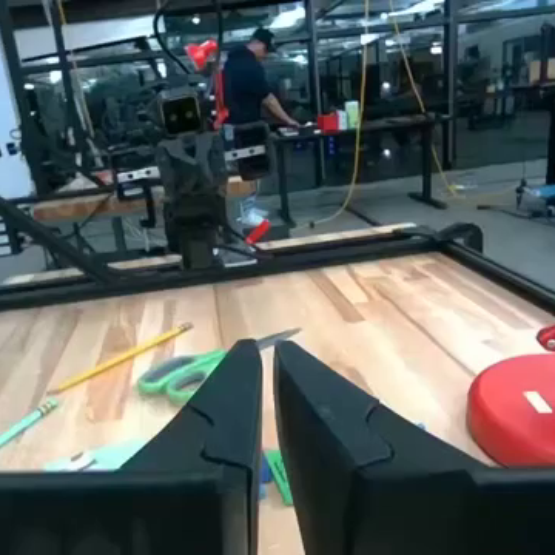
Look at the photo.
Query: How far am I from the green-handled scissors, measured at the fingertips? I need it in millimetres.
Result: roughly 383 mm
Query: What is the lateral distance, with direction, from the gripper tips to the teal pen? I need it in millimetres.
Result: 184 mm to the left
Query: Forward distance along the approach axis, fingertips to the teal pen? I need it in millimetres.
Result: roughly 298 mm
